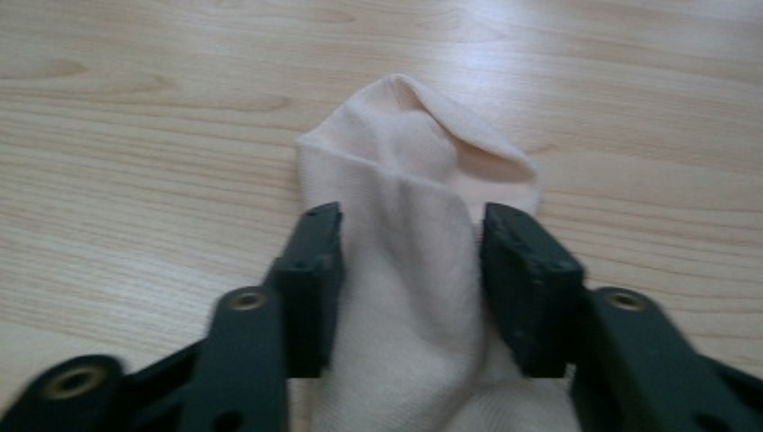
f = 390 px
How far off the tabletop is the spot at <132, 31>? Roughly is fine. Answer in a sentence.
It's 0 cm up.
